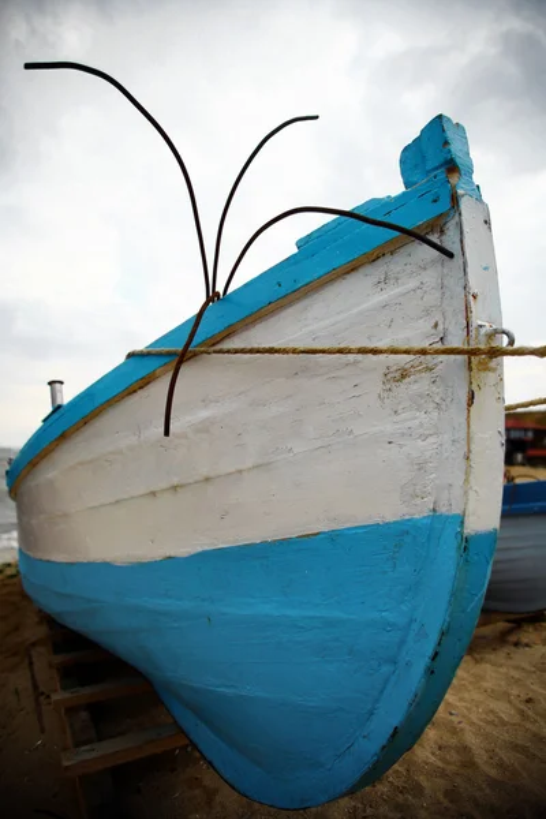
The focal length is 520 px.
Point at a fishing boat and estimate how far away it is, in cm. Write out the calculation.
Position in the image: (292, 493)
Edges: (189, 733), (451, 122)
Size in the image = √((451 - 189)² + (733 - 122)²) = 665 px
True size ≈ 170.0 cm
Depth = focal length · true size / size in the image = 520 · 170.0 / 665 = 132.9 cm
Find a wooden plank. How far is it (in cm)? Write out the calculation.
Position in the image: (122, 750)
Edges: (63, 766), (184, 735)
Size in the image = √((184 - 63)² + (766 - 735)²) = 125 px
True size ≈ 45.0 cm
Depth = focal length · true size / size in the image = 520 · 45.0 / 125 = 187.2 cm
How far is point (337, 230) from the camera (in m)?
1.319
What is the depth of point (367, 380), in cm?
124.3
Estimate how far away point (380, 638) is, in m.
1.224
